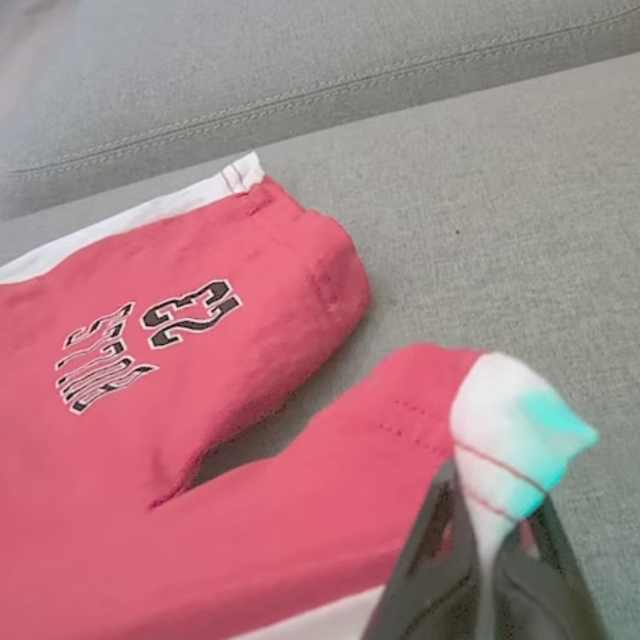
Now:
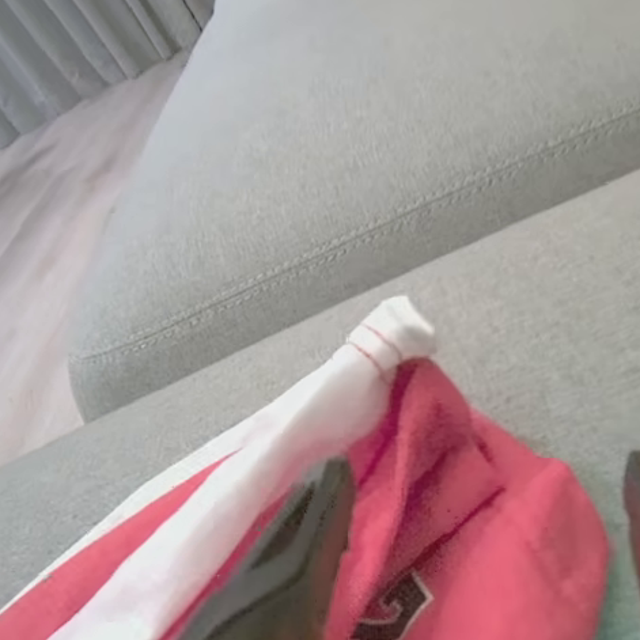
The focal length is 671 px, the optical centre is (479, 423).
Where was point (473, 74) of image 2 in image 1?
out of view
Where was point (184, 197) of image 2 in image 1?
[123, 37]
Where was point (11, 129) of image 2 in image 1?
out of view
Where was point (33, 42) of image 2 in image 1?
out of view
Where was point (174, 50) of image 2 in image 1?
out of view
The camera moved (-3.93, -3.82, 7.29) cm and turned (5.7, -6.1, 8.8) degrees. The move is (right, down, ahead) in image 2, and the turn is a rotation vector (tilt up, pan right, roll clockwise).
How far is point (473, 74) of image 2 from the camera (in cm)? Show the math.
In image 1: out of view, so can't triangulate
Depth by eye ≈ 44.6 cm
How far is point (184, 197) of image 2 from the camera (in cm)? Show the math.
In image 1: (123, 37)
Lens distortion: too large to triangulate
Depth by eye ≈ 49.1 cm
